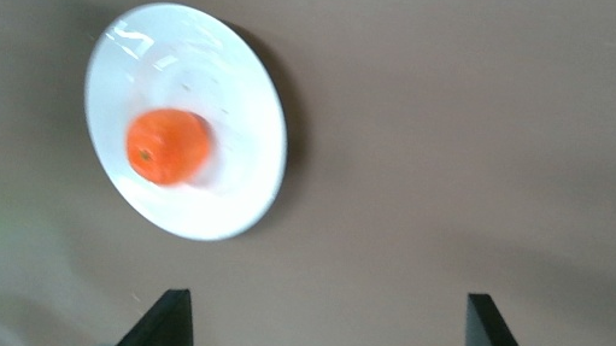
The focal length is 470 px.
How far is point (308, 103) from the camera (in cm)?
42.5
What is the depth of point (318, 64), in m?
0.41
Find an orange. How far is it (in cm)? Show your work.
Pixel: (169, 140)
Opposite edges: (127, 147), (210, 147)
Apparent size = 210 - 127 = 83 px
Actual size ~ 7.4 cm
Distance from the camera = focal length * actual size / apparent size = 470 * 7.4 / 83 = 41.9 cm
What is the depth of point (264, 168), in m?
0.43
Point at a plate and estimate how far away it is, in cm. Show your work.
Pixel: (165, 56)
Opposite edges: (130, 10), (241, 231)
Apparent size = sqrt((241 - 130)**2 + (231 - 10)**2) = 247 px
Actual size ~ 22.8 cm
Distance from the camera = focal length * actual size / apparent size = 470 * 22.8 / 247 = 43.4 cm
